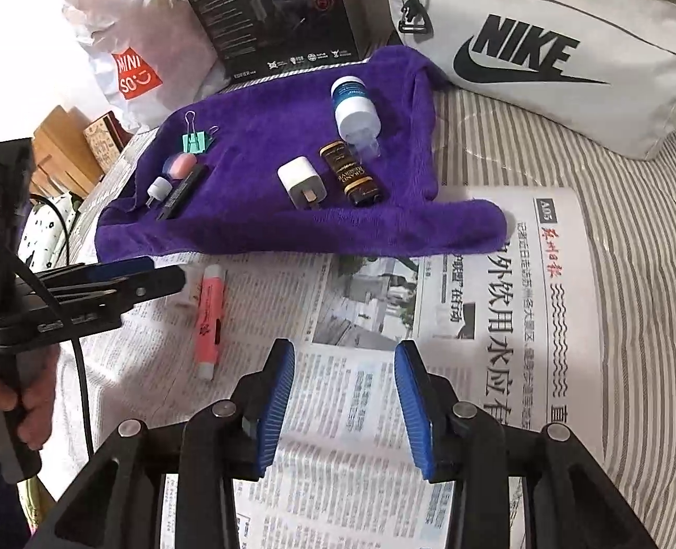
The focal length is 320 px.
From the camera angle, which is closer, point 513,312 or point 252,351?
point 513,312

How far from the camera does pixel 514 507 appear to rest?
114 mm

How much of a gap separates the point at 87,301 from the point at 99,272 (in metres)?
0.098

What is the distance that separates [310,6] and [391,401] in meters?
0.431

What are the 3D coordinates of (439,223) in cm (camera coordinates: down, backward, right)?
(-2.8, -17.3, 5.7)

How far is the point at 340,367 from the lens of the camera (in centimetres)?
18.3

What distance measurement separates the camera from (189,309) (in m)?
0.237

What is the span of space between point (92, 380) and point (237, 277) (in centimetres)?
18.0

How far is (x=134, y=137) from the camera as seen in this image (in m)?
0.478

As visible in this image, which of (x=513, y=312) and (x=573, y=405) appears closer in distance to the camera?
(x=573, y=405)

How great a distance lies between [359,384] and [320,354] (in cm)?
3.1

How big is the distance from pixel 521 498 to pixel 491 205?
0.553ft

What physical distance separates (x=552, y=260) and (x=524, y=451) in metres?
0.145

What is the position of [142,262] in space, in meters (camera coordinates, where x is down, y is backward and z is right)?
(-0.009, -0.230, -0.162)

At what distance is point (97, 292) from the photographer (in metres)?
0.135

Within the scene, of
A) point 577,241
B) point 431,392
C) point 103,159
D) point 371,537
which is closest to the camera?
point 431,392

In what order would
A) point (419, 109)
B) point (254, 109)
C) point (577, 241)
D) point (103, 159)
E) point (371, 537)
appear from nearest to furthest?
point (371, 537)
point (577, 241)
point (419, 109)
point (254, 109)
point (103, 159)

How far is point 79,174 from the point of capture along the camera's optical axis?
0.712 metres

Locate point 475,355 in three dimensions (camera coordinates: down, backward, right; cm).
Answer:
(4.5, -16.2, 7.6)

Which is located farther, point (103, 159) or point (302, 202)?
point (103, 159)

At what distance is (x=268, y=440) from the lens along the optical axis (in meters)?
0.077

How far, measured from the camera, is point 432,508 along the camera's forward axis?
0.416 feet

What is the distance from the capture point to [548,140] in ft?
0.727
